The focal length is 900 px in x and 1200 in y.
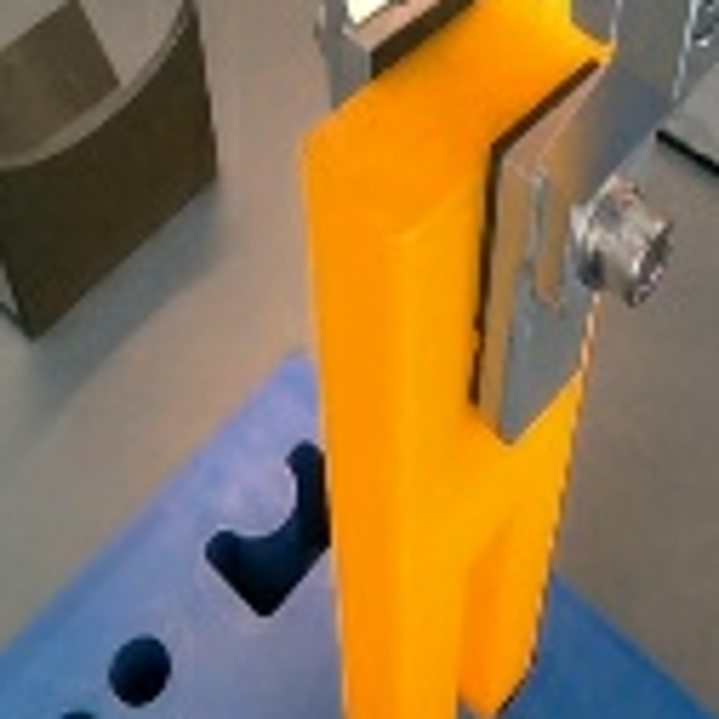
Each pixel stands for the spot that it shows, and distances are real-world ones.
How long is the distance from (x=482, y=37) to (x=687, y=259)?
1.113 feet

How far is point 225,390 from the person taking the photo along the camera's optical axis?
0.403 m

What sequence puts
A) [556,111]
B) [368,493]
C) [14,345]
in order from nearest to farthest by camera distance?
[556,111]
[368,493]
[14,345]

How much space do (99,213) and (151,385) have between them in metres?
0.068

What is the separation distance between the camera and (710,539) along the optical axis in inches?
13.95

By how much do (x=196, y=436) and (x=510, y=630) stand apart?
21.1cm

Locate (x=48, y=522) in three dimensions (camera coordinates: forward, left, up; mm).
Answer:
(367, 126, -50)

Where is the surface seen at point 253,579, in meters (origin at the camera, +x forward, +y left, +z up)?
(0.315, 0.037, -0.059)

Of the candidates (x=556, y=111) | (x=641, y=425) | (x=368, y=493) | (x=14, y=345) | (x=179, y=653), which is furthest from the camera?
(x=14, y=345)

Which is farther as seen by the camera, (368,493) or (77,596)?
(77,596)

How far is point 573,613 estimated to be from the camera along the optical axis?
0.282m

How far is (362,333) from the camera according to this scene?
0.128 meters

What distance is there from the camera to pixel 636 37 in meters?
0.108

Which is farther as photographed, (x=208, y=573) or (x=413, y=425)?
(x=208, y=573)

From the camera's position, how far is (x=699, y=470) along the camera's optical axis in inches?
14.67

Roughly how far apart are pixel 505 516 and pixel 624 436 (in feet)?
0.744

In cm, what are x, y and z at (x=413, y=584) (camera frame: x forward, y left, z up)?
(15.8, -1.0, -3.0)

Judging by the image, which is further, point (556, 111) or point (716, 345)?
point (716, 345)

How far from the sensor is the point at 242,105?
512 mm

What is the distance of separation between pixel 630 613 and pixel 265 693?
15.1 cm

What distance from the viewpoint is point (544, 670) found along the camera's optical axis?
272mm

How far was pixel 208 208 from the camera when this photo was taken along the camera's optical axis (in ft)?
1.535

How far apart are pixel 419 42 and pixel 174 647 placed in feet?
0.623
